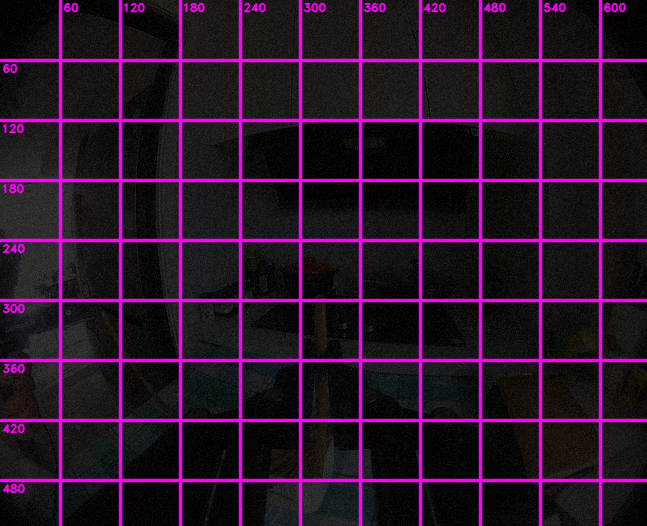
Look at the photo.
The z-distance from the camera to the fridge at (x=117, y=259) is 869 mm.
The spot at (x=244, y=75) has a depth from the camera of 768 mm.
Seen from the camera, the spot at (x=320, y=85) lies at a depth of 710 mm.
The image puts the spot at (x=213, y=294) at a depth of 943 mm.
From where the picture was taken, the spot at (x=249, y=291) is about 1127 mm away.
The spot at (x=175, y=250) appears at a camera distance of 787 mm.
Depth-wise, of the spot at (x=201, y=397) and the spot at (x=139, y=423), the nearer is the spot at (x=139, y=423).
